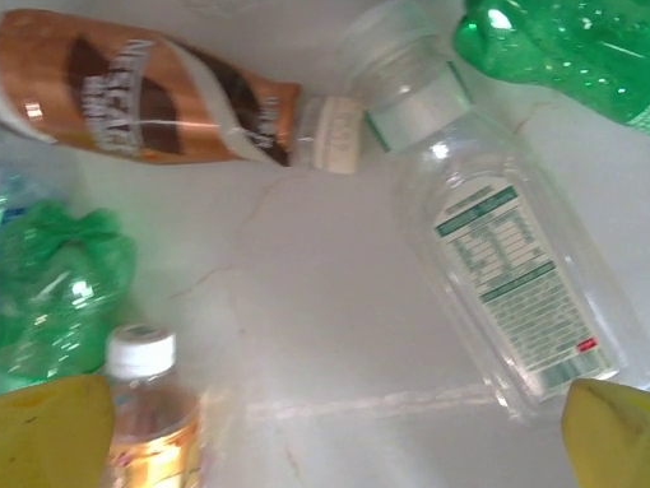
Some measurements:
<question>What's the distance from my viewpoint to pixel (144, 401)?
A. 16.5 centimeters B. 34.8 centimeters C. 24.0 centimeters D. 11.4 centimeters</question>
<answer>C.</answer>
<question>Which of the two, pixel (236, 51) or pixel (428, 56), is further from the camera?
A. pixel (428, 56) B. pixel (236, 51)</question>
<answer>B.</answer>
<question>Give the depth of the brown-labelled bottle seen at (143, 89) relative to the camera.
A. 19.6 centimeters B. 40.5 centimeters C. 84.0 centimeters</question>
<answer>A.</answer>
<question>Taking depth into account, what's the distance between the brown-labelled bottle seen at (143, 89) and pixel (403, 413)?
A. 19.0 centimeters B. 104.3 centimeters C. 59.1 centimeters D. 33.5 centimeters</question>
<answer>A.</answer>
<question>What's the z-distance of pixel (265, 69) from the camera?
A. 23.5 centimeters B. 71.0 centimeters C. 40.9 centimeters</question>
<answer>A.</answer>
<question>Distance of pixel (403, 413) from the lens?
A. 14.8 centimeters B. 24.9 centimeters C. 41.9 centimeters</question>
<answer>B.</answer>
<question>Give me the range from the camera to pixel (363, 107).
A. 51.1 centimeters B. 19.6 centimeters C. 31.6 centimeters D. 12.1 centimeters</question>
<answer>B.</answer>
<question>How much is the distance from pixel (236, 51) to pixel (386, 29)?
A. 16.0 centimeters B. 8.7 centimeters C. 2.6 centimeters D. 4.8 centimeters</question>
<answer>B.</answer>
